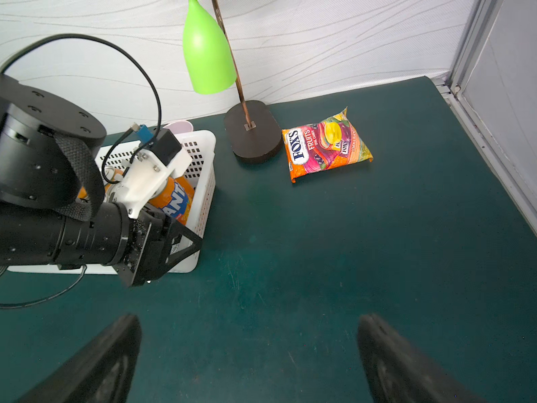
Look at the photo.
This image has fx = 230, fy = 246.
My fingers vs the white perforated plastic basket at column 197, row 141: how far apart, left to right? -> Left: 9.3 centimetres.
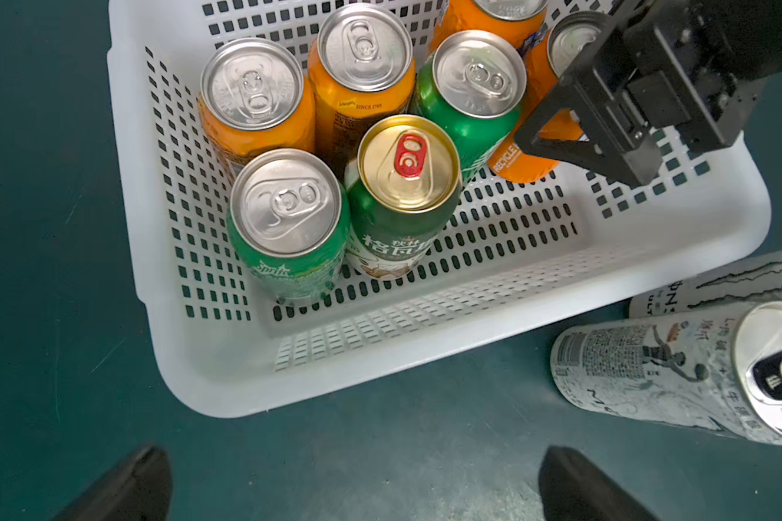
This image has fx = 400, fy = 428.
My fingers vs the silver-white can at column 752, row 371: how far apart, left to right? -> Right: 16.5 centimetres.
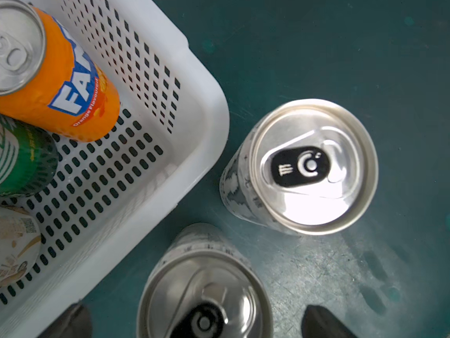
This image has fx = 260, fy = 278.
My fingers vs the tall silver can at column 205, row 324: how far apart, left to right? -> Right: 0.3 centimetres.
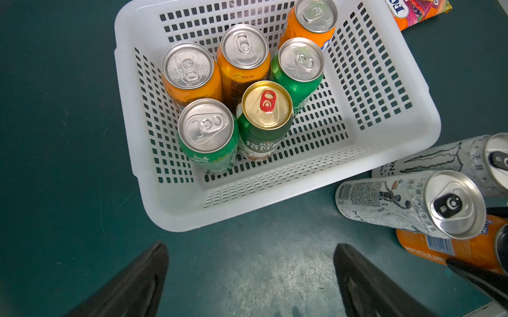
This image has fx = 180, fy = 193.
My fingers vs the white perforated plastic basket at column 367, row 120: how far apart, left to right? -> Right: 18.7 centimetres.
